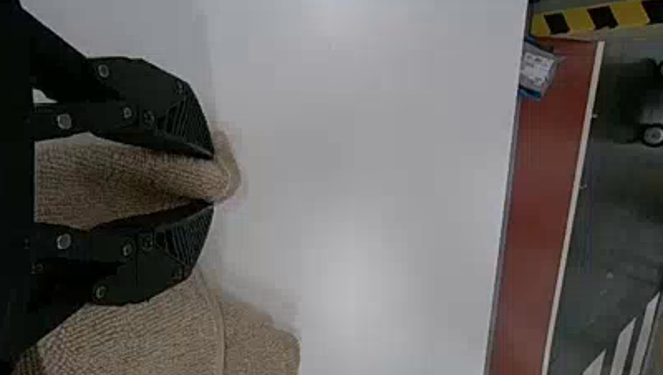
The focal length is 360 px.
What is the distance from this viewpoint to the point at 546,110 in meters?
2.046

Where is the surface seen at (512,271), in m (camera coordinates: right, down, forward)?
(1.129, 0.521, 2.218)

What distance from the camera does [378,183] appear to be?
296 mm

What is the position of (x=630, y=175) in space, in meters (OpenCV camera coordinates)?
(2.689, -0.111, 3.163)

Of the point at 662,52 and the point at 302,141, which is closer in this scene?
the point at 302,141

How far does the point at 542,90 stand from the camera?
1.701m

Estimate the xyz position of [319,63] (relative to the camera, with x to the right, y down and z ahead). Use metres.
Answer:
(-0.008, -0.084, 0.241)

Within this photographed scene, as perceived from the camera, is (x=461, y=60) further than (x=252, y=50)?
Yes

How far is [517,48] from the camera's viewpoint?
1.197ft

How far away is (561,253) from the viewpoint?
2611 mm

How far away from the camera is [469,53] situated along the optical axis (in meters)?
0.326

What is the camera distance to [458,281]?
39.7 centimetres

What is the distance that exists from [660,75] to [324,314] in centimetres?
412.6

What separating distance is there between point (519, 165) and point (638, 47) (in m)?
1.739

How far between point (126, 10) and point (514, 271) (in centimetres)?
248.9

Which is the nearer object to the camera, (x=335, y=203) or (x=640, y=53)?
(x=335, y=203)

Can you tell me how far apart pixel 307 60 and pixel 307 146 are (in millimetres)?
58

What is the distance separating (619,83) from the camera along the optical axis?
2.609 meters

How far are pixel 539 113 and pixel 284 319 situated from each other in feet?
7.148

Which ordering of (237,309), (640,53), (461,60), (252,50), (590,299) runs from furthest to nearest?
(590,299)
(640,53)
(461,60)
(237,309)
(252,50)

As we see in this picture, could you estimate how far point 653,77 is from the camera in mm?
2987

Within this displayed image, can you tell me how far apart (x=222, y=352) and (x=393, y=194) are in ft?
0.579

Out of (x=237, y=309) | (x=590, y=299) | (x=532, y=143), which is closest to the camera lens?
(x=237, y=309)
